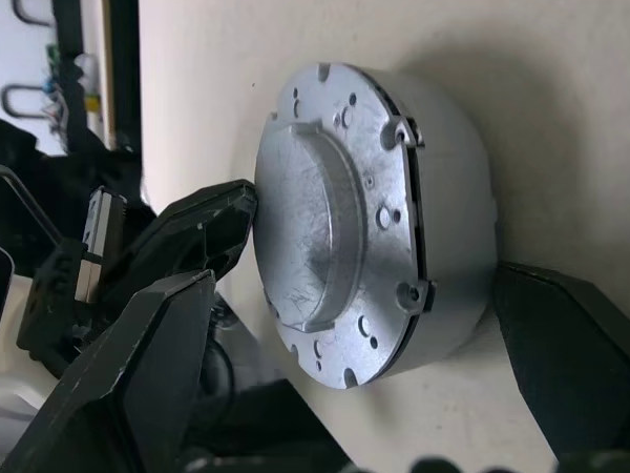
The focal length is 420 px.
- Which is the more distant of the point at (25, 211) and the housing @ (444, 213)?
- the point at (25, 211)
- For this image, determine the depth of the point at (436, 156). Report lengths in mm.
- about 82 millimeters
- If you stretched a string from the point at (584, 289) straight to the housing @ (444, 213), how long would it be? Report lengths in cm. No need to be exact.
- about 3 centimeters
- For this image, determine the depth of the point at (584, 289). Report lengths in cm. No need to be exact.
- about 8 centimeters
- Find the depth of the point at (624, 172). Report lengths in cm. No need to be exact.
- about 8 centimeters
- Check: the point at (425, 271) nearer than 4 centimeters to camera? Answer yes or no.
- no
